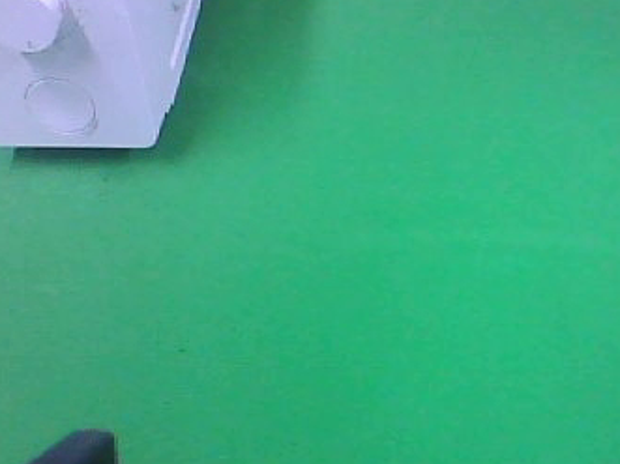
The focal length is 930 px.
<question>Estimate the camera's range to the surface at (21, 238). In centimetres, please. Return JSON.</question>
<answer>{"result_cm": 50.1}</answer>
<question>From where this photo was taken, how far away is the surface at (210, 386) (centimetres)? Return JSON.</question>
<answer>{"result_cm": 42.7}</answer>
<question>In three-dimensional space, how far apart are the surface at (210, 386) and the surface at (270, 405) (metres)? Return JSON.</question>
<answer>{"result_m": 0.030}</answer>
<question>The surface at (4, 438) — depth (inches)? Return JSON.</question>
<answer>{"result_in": 16.4}</answer>
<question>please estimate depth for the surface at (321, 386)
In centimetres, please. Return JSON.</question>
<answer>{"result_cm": 42.2}</answer>
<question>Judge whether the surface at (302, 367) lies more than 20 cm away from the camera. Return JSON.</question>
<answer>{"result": true}</answer>
